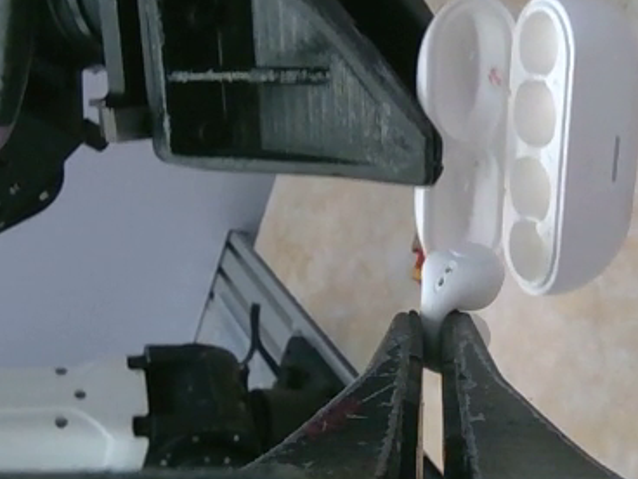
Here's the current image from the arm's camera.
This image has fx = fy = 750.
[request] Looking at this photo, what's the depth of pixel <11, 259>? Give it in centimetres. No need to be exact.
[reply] That's 74 centimetres.
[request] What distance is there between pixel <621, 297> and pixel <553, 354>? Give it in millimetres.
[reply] 54 millimetres
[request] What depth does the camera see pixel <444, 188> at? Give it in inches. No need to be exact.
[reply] 7 inches.
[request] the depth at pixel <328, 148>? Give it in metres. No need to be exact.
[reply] About 0.18 metres.
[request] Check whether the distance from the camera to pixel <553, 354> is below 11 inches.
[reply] No.
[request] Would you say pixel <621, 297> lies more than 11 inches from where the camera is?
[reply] Yes.
